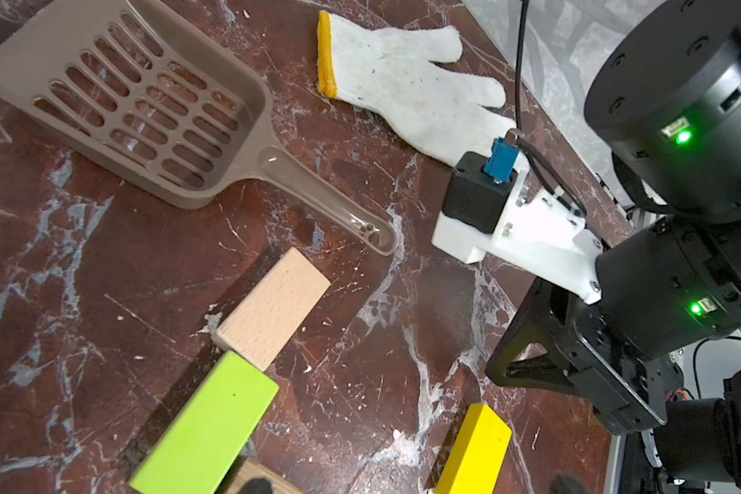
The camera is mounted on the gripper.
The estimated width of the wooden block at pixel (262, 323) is 3 cm.
